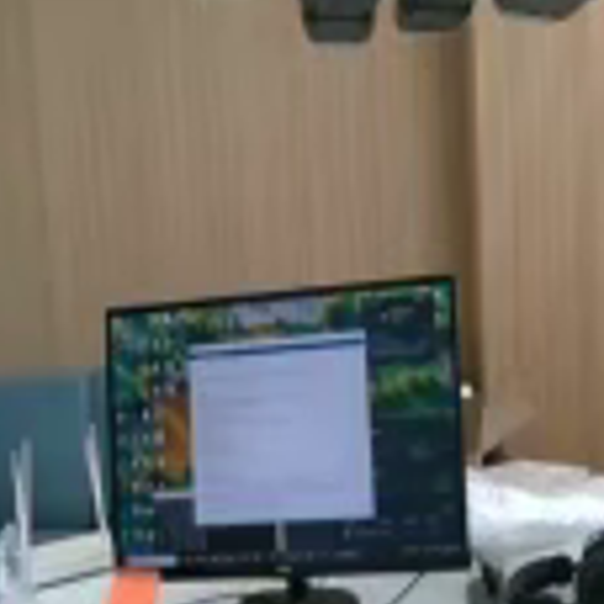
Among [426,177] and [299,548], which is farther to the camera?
[426,177]

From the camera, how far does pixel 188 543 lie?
44.06 inches

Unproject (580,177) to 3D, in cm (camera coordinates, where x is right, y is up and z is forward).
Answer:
(97.7, 32.8, 255.6)

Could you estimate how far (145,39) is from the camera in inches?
108.92

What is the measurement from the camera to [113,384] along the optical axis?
45.28 inches

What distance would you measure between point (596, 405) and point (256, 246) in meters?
1.32

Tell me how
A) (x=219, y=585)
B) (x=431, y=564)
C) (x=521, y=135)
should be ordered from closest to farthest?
(x=431, y=564) < (x=219, y=585) < (x=521, y=135)

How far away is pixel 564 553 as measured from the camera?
1135 mm

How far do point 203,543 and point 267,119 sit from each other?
1.83 m

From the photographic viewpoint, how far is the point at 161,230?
280.0cm

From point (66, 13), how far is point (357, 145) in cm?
117.4

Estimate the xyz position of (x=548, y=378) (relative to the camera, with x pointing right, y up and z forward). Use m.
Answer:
(0.878, -0.208, 2.585)

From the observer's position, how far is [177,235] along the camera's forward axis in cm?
279.9

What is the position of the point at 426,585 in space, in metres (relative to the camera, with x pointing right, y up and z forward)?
(0.209, -0.359, 1.210)

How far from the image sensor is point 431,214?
2.76 meters

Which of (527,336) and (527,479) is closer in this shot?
(527,479)

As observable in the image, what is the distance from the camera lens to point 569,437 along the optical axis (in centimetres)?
259.4

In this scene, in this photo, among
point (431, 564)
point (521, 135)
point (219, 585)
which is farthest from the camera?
point (521, 135)

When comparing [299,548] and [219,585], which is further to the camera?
[219,585]

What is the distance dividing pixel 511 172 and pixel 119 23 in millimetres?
1512

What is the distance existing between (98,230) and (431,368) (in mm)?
2018

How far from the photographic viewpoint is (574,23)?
254.0cm

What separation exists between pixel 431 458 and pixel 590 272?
68.77 inches
